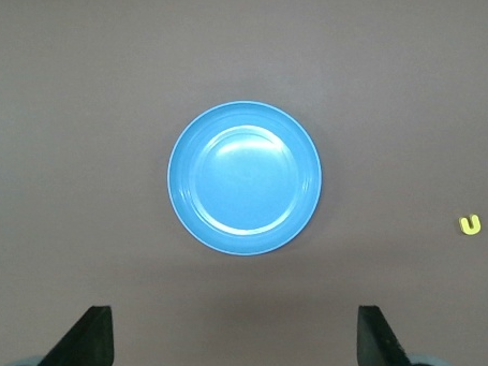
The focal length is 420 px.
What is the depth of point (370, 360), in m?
0.132
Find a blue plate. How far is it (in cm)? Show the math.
Location: (244, 162)
Opposite edges: (168, 178), (321, 178)
Size in pixels = 321 - 168 = 153 px
True size ≈ 19.7 cm
Depth = focal length × true size / size in pixels = 420 × 19.7 / 153 = 54.1 cm
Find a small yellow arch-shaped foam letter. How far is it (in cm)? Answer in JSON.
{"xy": [470, 227], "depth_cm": 54.3}
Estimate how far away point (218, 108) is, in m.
0.540
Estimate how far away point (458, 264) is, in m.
0.545
